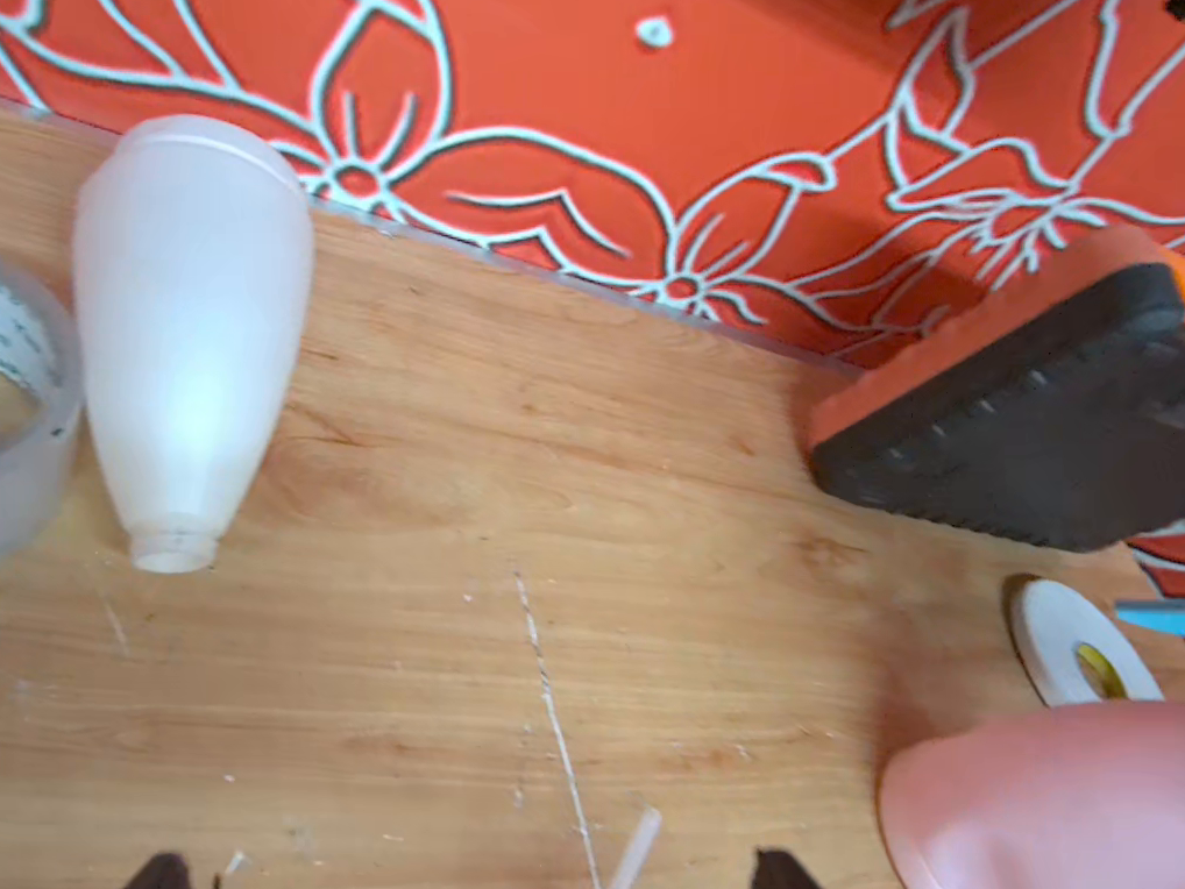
Physically, the white bottle is about 5.8 inches in length.
The real width of the white bottle is roughly 2.7 inches.
